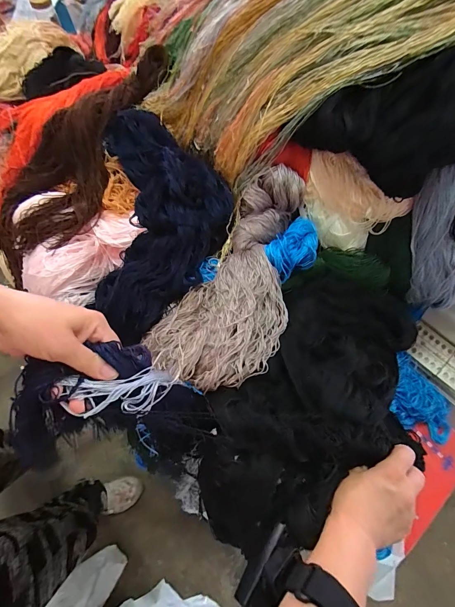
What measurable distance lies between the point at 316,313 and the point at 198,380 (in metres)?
0.175

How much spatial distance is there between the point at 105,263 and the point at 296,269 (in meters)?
0.333

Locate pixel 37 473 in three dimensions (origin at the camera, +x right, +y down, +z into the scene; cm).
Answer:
(-60.5, 54.0, 97.4)

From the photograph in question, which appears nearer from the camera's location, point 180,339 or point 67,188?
point 180,339

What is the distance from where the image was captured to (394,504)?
289mm

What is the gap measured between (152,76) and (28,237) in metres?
0.344

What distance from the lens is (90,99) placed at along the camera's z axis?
1.609 ft

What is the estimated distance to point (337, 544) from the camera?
0.265 meters

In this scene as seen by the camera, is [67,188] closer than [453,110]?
No

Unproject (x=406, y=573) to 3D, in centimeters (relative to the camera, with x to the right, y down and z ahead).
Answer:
(56.3, 85.1, 96.5)

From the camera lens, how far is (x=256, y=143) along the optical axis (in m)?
0.400

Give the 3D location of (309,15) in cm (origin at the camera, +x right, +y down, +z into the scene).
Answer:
(9.3, -32.4, 34.4)

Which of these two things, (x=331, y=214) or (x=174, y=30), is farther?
(x=174, y=30)

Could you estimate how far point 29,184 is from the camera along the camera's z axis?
1.688 feet

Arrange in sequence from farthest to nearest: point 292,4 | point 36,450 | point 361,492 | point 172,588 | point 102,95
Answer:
point 36,450, point 172,588, point 102,95, point 292,4, point 361,492

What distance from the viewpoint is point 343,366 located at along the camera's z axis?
360mm

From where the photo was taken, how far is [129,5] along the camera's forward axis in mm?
660

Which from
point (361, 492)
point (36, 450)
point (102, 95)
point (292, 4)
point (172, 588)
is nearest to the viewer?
point (361, 492)

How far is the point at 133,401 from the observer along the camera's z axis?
27.8 cm

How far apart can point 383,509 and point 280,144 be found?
41.2cm

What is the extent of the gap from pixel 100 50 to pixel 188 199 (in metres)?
0.657

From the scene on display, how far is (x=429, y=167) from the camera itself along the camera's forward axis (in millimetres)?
327

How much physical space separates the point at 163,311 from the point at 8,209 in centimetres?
34.1
